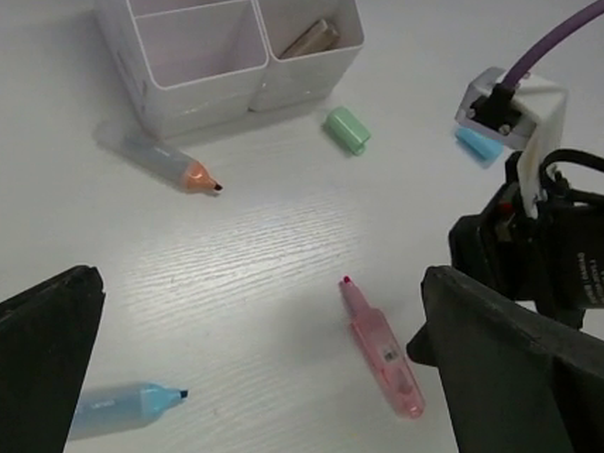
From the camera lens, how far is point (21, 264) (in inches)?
14.54

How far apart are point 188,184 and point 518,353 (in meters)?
0.36

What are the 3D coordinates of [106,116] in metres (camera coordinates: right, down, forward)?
(-0.156, -0.088, 0.434)

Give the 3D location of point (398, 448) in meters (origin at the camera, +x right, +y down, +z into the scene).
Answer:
(0.070, 0.160, 0.404)

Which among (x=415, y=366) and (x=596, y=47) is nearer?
(x=415, y=366)

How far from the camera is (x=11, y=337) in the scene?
10.2cm

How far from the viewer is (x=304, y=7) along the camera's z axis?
451 millimetres

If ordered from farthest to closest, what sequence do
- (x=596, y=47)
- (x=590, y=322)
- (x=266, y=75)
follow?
(x=596, y=47) > (x=590, y=322) > (x=266, y=75)

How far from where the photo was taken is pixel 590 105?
635 mm

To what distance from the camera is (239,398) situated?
0.38 meters

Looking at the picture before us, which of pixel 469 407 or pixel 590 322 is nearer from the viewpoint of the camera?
pixel 469 407

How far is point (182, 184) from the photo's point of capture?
0.43 meters

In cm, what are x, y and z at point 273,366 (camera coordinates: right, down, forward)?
(-2.1, 10.0, 39.8)

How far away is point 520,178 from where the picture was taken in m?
0.28

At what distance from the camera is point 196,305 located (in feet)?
1.30

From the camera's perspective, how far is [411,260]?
0.47 m

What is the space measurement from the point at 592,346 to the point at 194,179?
1.194ft

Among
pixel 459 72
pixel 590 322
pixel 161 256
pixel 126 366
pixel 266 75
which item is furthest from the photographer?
pixel 459 72

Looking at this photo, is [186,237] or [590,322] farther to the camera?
[590,322]

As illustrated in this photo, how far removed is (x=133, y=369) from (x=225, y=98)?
8.38 inches

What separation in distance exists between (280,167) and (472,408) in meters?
0.37

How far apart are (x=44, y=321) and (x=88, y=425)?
0.26m

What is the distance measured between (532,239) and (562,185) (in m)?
0.05
